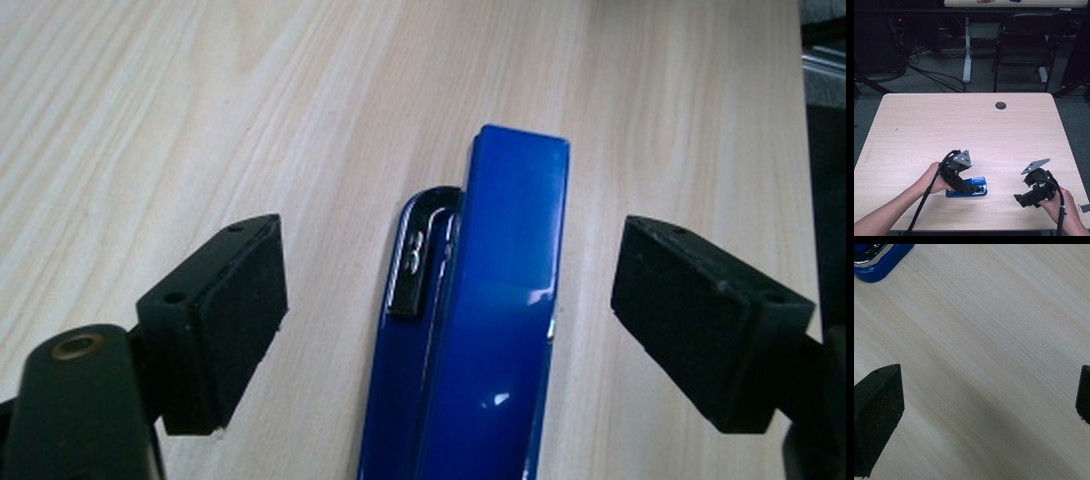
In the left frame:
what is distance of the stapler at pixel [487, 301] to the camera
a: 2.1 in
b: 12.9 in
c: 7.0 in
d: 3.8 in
d
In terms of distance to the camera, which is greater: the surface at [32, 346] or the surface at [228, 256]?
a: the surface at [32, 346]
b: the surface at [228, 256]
a
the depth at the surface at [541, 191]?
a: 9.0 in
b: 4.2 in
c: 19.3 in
b
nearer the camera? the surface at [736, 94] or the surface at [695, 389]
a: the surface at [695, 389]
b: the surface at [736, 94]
a
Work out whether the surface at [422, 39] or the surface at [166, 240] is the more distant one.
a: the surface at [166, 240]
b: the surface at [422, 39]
b
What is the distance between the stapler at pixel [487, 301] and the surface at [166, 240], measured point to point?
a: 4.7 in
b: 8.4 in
a
